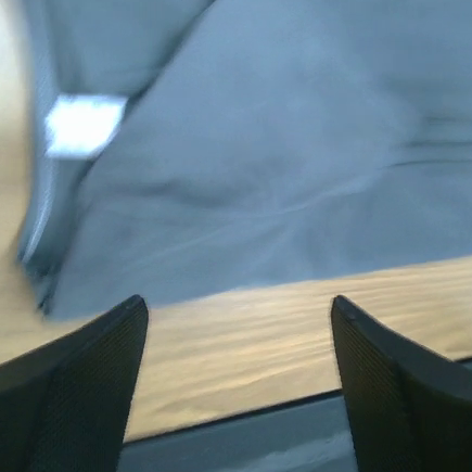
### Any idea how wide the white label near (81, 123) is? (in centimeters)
3.6 centimeters

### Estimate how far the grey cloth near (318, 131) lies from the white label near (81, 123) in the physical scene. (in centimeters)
15.4 centimeters

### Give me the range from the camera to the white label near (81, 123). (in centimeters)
22.2 centimeters

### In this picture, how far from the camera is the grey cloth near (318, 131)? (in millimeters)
294 millimeters

